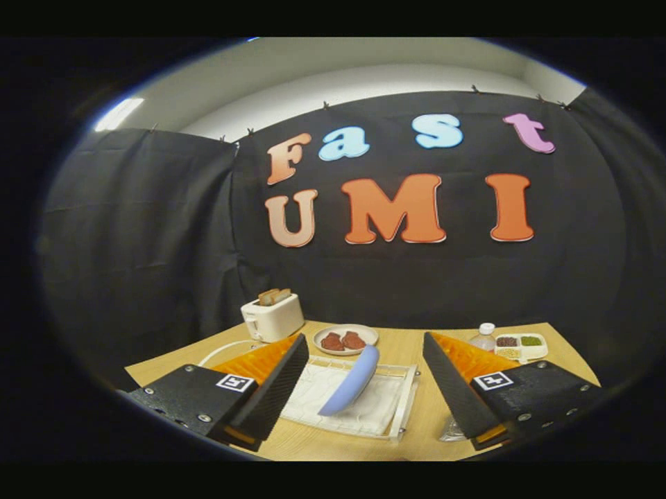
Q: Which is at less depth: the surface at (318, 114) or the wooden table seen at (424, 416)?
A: The wooden table seen at (424, 416)
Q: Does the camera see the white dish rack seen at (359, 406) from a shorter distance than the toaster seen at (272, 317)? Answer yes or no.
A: Yes
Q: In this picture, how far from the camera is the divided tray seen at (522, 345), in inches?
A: 16.0 inches
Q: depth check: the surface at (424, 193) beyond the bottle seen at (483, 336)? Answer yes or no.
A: Yes
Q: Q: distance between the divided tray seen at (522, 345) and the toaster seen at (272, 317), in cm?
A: 72.8 centimeters
